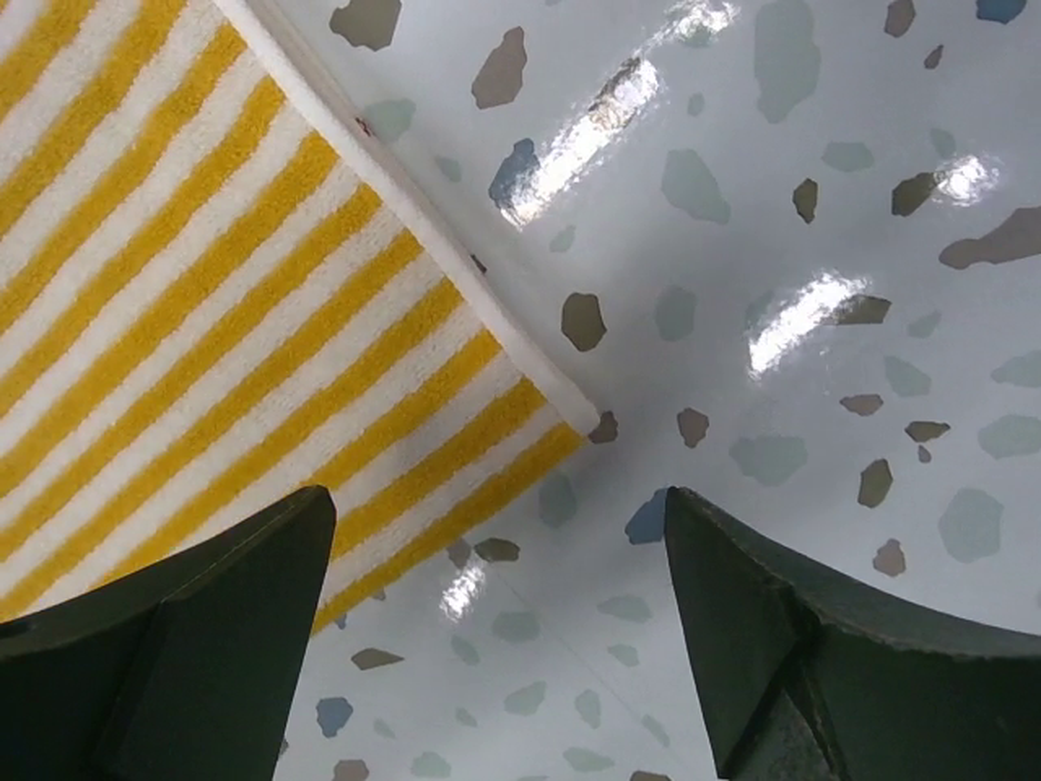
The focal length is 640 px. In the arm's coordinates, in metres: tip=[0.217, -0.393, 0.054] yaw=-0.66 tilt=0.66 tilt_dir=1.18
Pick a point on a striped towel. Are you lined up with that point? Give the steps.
Striped towel: at (233, 324)
Spot straight below the gripper: (526, 454)
Error right in the image: about -0.077 m
Error up in the image: about 0.038 m
Image right, in the arm's axes = (cos(yaw), sin(yaw)) = (cos(-0.66), sin(-0.66)) = (0.790, -0.613)
Image up, in the arm's axes = (-sin(yaw), cos(yaw)) = (0.613, 0.790)
Move = error right * image right + error up * image up = -0.077 * (0.790, -0.613) + 0.038 * (0.613, 0.790) = (-0.038, 0.077) m
Target = tip + move = (0.217, -0.393) + (-0.038, 0.077) = (0.179, -0.316) m
Length of the move = sqrt((-0.038)^2 + 0.077^2) = 0.086 m
Lined up (within 0.02 m)? 0.086 >= 0.02, so no
